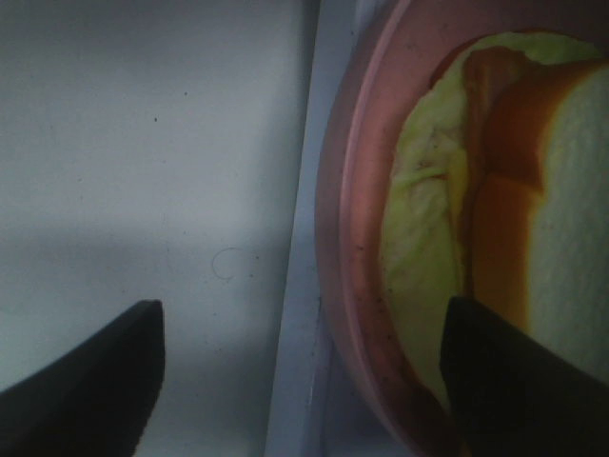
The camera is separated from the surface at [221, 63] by 19.9 centimetres.
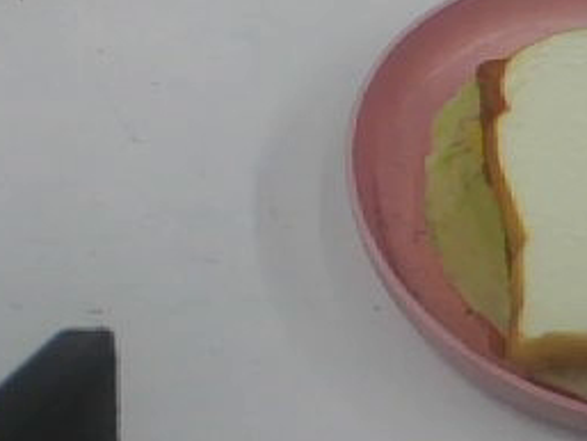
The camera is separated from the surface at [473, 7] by 46.3 centimetres.
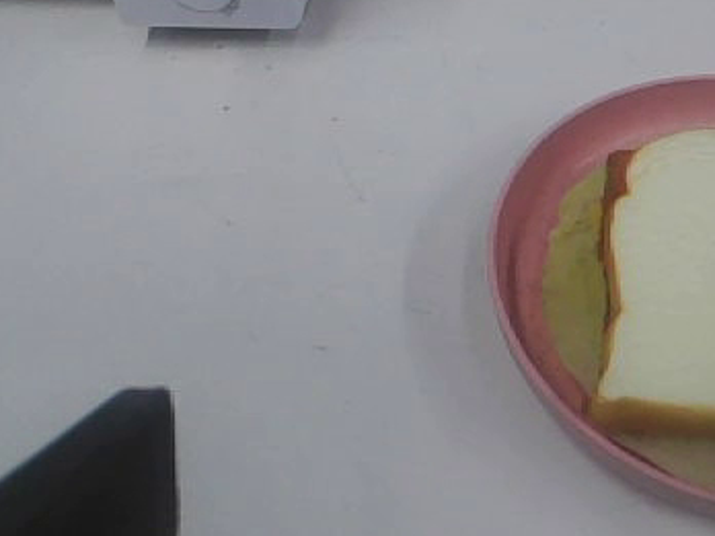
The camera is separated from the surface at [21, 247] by 47.1 centimetres.
